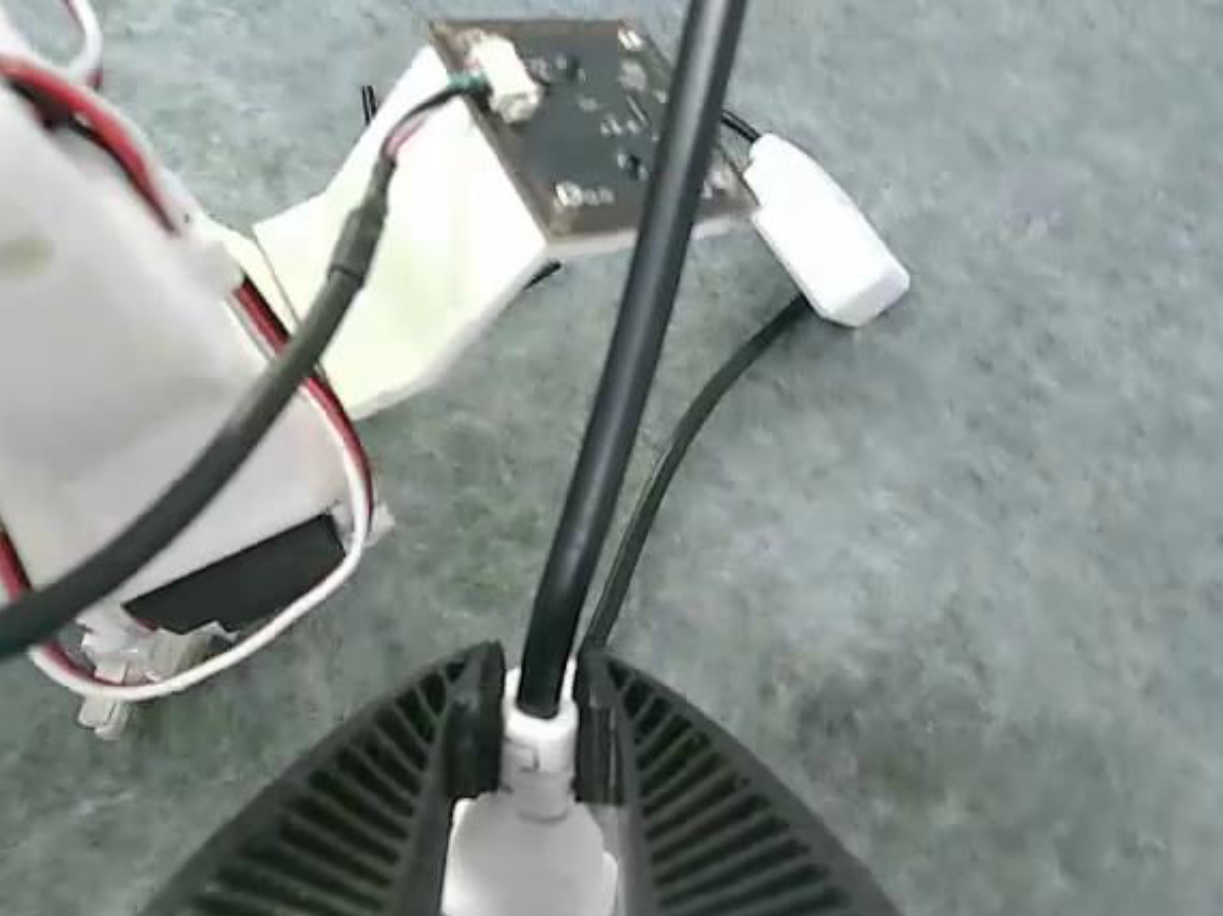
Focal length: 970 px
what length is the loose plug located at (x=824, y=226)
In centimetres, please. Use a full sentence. Physically, the loose plug located at (x=824, y=226) is about 6.2 cm in length.
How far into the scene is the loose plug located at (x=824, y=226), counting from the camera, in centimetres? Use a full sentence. The loose plug located at (x=824, y=226) has a depth from the camera of 27.7 cm.
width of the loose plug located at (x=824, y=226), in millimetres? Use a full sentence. The real width of the loose plug located at (x=824, y=226) is roughly 27 mm.
